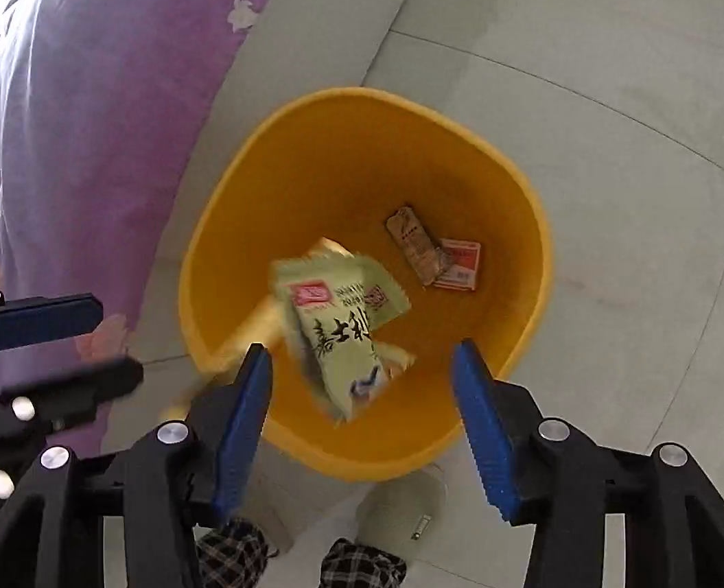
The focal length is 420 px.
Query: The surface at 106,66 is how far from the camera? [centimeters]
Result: 20.8 cm.
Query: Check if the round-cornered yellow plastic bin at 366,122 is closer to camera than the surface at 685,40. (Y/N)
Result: Y.
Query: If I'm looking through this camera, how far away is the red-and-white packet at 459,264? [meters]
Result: 0.416 m.
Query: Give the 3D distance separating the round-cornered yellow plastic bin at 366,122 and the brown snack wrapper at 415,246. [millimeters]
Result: 191 mm.
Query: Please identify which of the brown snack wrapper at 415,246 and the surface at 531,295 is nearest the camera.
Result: The surface at 531,295.
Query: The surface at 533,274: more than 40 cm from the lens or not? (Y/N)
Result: N.
